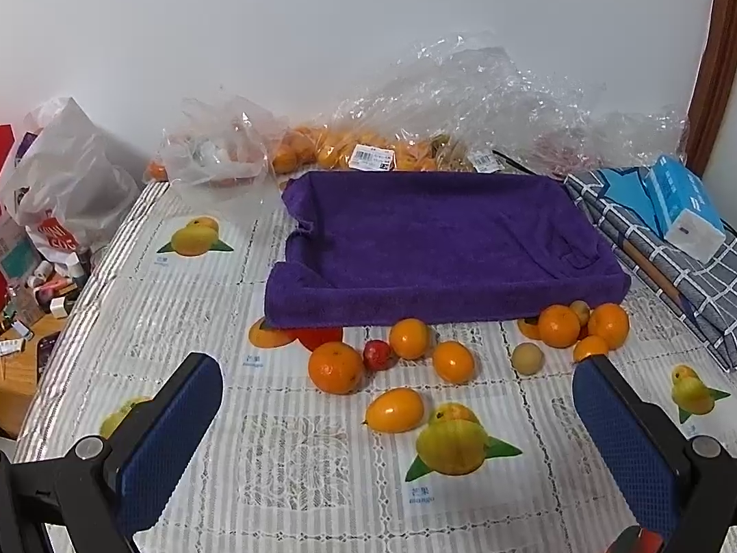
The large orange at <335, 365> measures 42 millimetres across.
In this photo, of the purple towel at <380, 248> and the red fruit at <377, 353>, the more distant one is the purple towel.
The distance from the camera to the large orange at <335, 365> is 297 millimetres.
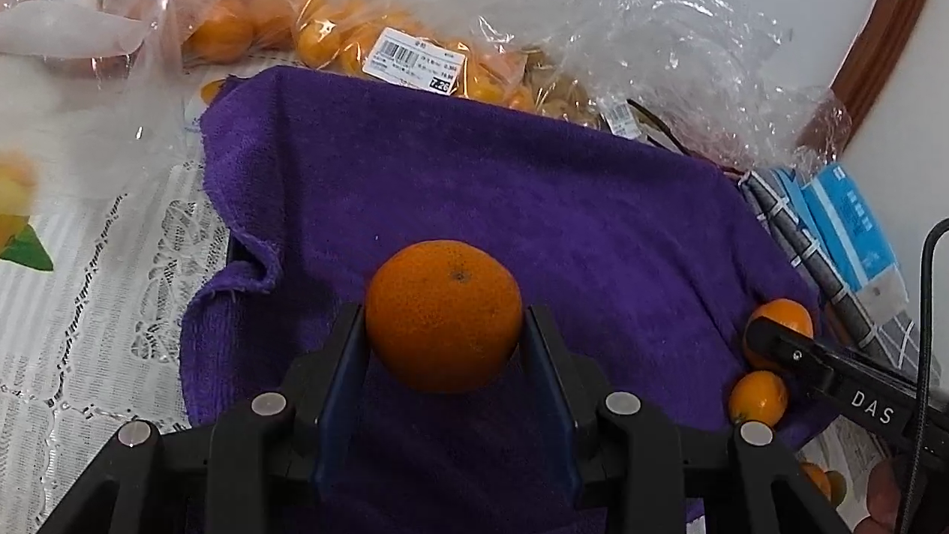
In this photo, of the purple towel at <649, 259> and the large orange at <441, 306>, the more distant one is the purple towel.
